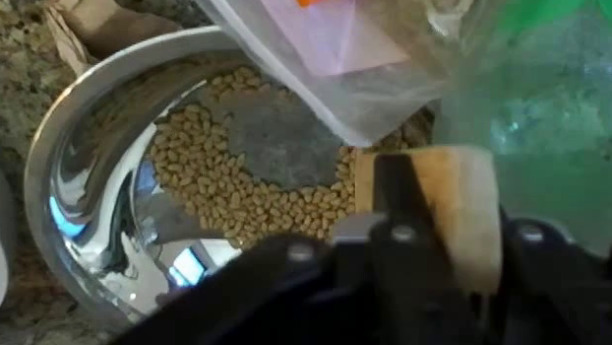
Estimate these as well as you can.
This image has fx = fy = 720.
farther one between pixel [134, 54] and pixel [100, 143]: Pixel [100, 143].
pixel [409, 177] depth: 154 mm.
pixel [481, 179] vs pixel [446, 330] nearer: Pixel [446, 330].
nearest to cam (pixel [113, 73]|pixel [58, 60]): Pixel [113, 73].
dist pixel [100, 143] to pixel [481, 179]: 261 mm.
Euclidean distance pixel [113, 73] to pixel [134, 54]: 16 mm.
